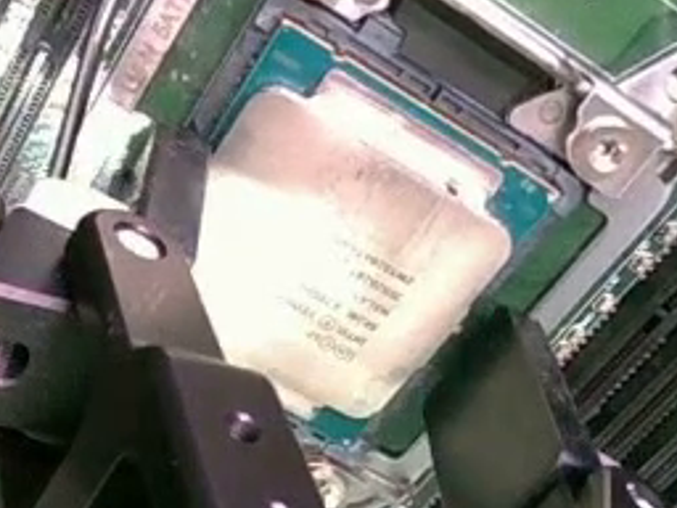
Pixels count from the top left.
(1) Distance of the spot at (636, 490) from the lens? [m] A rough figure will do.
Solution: 0.12 metres
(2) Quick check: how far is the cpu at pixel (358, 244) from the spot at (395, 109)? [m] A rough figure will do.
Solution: 0.02 metres
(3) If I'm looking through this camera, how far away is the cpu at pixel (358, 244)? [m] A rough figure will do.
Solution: 0.15 metres
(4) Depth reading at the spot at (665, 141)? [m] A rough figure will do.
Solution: 0.15 metres
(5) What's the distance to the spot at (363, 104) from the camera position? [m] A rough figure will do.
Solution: 0.14 metres
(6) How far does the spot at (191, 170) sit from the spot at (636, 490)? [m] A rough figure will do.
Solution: 0.07 metres
